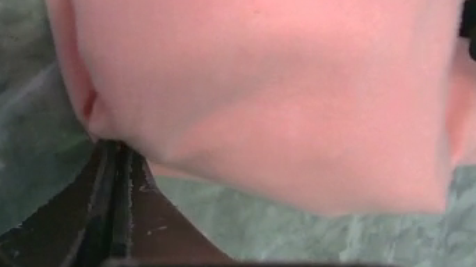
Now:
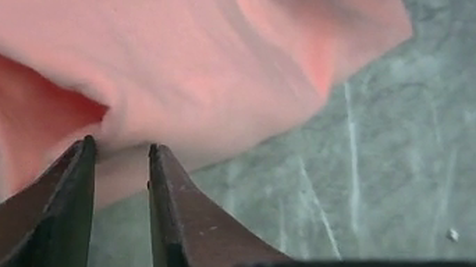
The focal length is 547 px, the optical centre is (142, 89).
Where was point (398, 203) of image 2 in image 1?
out of view
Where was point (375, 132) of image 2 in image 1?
out of view
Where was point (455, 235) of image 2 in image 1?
out of view
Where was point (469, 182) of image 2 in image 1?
out of view
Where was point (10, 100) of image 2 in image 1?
out of view
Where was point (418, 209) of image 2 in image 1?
out of view
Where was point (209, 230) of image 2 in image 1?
on the gripper
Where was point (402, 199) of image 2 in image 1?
out of view
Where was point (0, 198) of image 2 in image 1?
on the gripper
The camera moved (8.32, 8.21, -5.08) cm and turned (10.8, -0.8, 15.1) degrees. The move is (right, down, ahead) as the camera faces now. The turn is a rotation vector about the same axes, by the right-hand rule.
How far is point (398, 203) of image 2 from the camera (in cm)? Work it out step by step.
Match in image 1: out of view, so can't triangulate
Estimated depth ≈ 29.7 cm
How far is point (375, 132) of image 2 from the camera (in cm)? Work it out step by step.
Match in image 1: out of view, so can't triangulate
Estimated depth ≈ 30.1 cm
